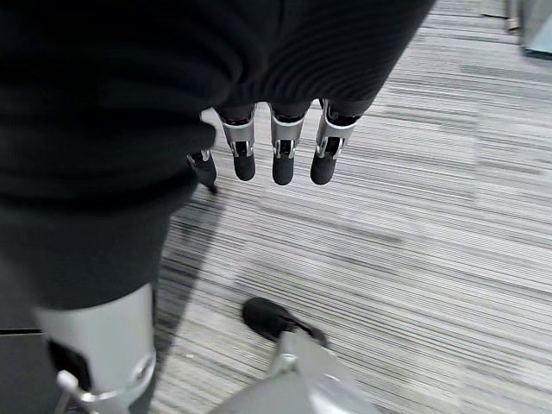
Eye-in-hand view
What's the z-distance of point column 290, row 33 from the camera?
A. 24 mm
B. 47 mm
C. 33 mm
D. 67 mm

D

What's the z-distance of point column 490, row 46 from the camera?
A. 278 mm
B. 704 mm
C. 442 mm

B

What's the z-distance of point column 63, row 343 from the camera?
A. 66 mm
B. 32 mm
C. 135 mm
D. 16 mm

A

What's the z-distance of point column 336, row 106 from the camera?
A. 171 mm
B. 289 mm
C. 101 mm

C

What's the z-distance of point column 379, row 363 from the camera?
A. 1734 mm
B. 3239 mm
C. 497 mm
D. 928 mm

C

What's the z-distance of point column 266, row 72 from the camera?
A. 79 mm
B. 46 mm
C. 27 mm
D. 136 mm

A

